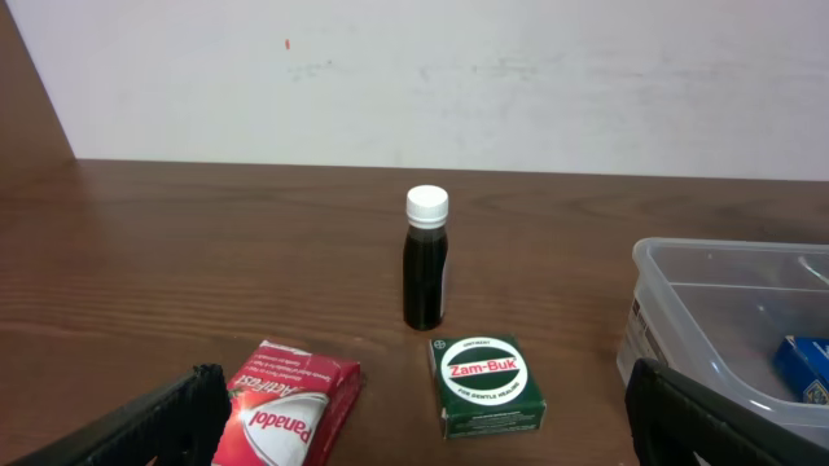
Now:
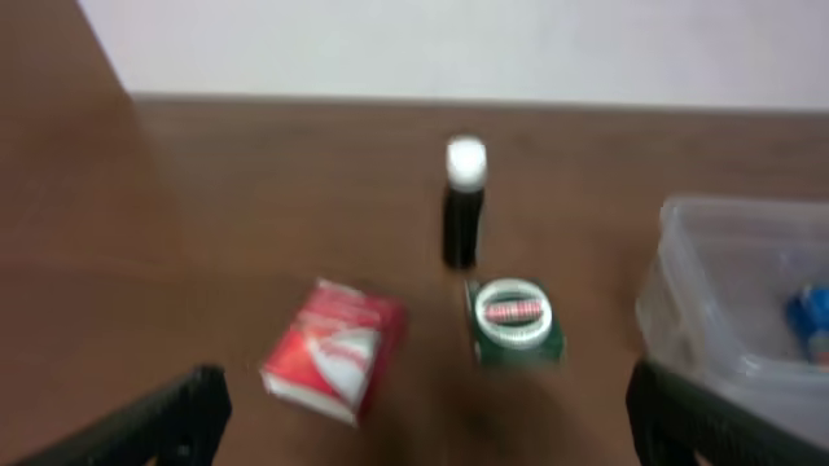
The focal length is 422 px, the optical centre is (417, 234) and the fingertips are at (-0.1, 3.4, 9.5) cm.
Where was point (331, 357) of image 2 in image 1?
[267, 429]
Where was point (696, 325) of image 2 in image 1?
[686, 365]
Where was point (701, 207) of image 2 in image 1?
[672, 245]
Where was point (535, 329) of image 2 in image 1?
[510, 390]
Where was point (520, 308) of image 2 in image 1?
[491, 368]
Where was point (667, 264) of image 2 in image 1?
[645, 305]
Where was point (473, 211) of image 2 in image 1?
[436, 262]
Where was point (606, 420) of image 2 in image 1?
out of view
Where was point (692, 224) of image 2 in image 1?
[665, 263]
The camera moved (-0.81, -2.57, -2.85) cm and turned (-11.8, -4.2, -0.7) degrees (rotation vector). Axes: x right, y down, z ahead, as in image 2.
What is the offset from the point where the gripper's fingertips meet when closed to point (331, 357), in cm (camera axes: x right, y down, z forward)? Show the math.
Match in image 1: (267, 429)
Lens distortion: small
With the camera's turn undone = (267, 429) rotated by (11.8, 4.2, 0.7) degrees = (308, 327)
Parallax in y = 327 - 357 = -30 px
Pixels from centre = 327 - 234 = 93 px
Depth = (focal length * move down - pixels from centre * move ahead) / parallax = (422 * (-2.57) - 93 * (-2.85)) / (-30) = (-1084.54 - (-265.05)) / (-30) = -819.49 / (-30) = 27.3 cm
Right of the camera = (x - centre x) * depth / focal length = (331 - 417) * 27.3 / 422 = -5.6 cm
Down from the camera = (y - centre y) * depth / focal length = (357 - 234) * 27.3 / 422 = 8.0 cm
Offset = (right, down, depth) - fingertips = (-5.6, 8.0, 27.3) - (-0.1, 3.4, 9.5) = (-5.5, 4.6, 17.8) cm
Would closing now pinch that exact spot? no
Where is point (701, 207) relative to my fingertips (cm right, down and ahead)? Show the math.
Match in image 1: (672, 245)
Lens distortion: small
With the camera's turn undone = (672, 245) rotated by (11.8, 4.2, 0.7) degrees = (721, 159)
Parallax in y = 159 - 207 = -48 px
Pixels from centre = 159 - 234 = -75 px
Depth = (focal length * move down - pixels from centre * move ahead) / parallax = (422 * (-2.57) - (-75) * (-2.85)) / (-48) = (-1084.54 - 213.75) / (-48) = -1298.29 / (-48) = 27.0 cm
Right of the camera ~ 18.4 cm
Down from the camera ~ -1.7 cm
Offset = (right, down, depth) - fingertips = (18.4, -1.7, 27.0) - (-0.1, 3.4, 9.5) = (18.5, -5.1, 17.5) cm
Would closing now pinch that exact spot? no
